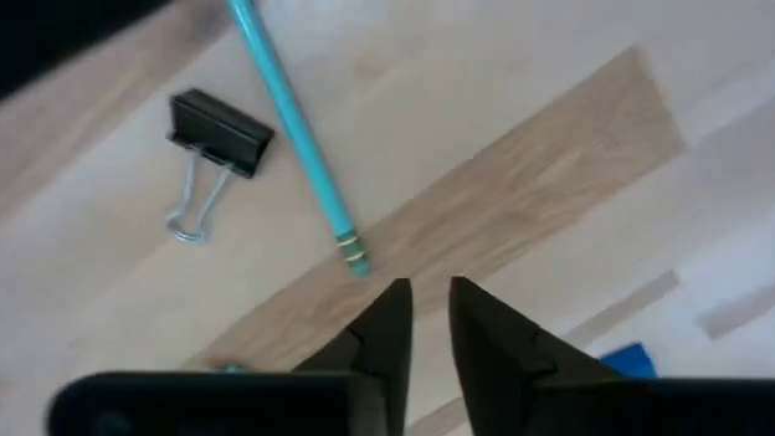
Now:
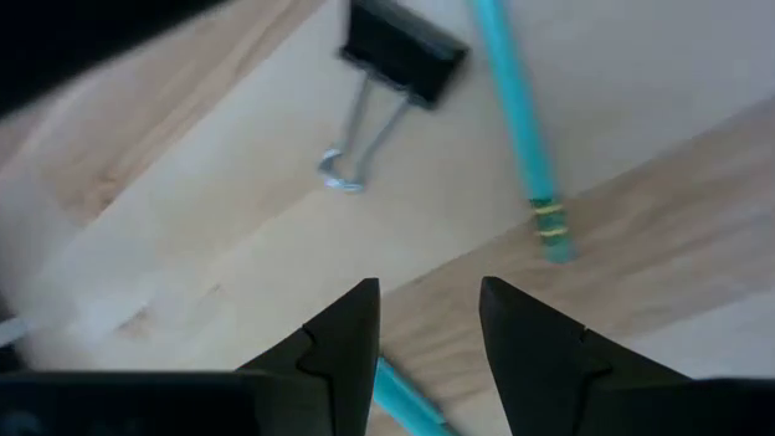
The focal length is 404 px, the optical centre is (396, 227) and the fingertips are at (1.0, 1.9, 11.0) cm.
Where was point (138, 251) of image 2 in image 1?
out of view
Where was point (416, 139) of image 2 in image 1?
[243, 202]
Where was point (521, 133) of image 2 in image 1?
[320, 190]
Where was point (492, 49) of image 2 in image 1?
[289, 128]
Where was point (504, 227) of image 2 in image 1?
[320, 258]
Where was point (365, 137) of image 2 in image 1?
[202, 201]
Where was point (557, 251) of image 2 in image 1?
[361, 269]
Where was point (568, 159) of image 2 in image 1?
[357, 205]
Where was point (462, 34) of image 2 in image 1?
[267, 120]
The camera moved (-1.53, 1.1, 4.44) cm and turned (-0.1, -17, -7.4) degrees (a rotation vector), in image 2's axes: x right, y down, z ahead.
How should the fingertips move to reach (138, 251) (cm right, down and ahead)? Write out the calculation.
Match in image 1: out of view, so can't triangulate
Estimated depth ≈ 17.2 cm
Right of the camera = (x − centre x) × depth ÷ focal length = (138 − 396) × 17.2 ÷ 404 = -11.0 cm
Down from the camera = (y − centre y) × depth ÷ focal length = (251 − 227) × 17.2 ÷ 404 = 1.0 cm
From the fingertips = (right, down, depth) − fingertips = (-11.0, 1.0, 17.2) − (1.0, 1.9, 11.0) = (-12.0, -0.9, 6.2) cm
Would the fingertips close on that exact spot? no
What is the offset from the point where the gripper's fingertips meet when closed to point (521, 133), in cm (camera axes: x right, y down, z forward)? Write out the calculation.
Match in image 1: (320, 190)
Lens distortion: small
With the camera's turn undone = (320, 190) rotated by (0.1, 17, 7.4) degrees = (446, 188)
Parallax in x = 446 − 521 = -75 px
Pixels from centre = 446 − 396 = 50 px
Depth = (focal length × move right − pixels from centre × move ahead) ÷ parallax = (404 × (-1.53) − 50 × 4.44) ÷ (-75) = (-618.12 − 222) ÷ (-75) = -840.12 ÷ (-75) = 11.2 cm
Right of the camera = (x − centre x) × depth ÷ focal length = (521 − 396) × 11.2 ÷ 404 = 3.5 cm
Down from the camera = (y − centre y) × depth ÷ focal length = (133 − 227) × 11.2 ÷ 404 = -2.6 cm
From the fingertips = (right, down, depth) − fingertips = (3.5, -2.6, 11.2) − (1.0, 1.9, 11.0) = (2.5, -4.5, 0.2) cm
Would the fingertips close on that exact spot? no
